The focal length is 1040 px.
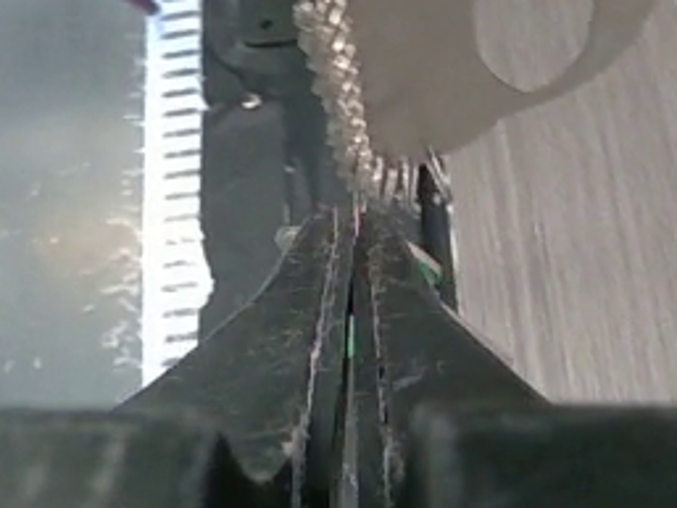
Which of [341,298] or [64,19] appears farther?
[64,19]

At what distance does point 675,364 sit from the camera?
42.9 centimetres

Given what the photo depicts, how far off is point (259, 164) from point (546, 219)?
13.4 cm

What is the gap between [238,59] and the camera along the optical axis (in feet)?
1.639

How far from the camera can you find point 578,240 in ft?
1.480

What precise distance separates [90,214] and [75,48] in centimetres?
9.3

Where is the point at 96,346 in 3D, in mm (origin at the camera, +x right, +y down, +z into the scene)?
(-107, 40, 470)

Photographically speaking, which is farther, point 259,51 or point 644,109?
point 259,51

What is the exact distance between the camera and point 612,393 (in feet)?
1.412

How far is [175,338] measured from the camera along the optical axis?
0.465 m

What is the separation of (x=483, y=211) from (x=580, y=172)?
48 mm

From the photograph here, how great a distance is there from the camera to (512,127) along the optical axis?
1.549 feet

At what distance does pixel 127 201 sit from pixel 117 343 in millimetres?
67

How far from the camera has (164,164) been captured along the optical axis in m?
0.492

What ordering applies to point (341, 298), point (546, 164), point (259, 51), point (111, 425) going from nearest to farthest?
point (111, 425) < point (341, 298) < point (546, 164) < point (259, 51)

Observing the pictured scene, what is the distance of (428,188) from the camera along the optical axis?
469 millimetres

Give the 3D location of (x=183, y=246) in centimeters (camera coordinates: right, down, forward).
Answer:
(-7.1, -0.5, 47.8)

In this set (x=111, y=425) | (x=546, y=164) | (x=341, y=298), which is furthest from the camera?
(x=546, y=164)

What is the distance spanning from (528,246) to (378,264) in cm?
34.3

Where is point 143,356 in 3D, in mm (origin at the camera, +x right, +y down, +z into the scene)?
(-85, 44, 465)

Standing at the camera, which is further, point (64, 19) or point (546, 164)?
point (64, 19)

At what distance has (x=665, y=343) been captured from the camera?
1.419 feet

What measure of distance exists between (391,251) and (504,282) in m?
0.331
